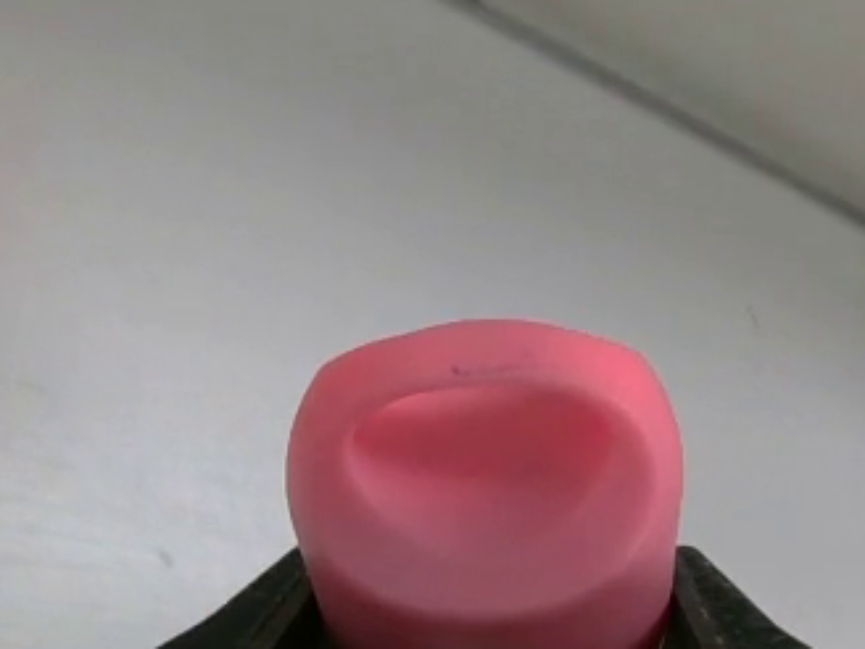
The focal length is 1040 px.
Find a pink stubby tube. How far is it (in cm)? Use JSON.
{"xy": [481, 468], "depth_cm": 11.3}
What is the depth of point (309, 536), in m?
0.112
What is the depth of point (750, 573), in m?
0.645
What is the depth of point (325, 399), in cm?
11.4
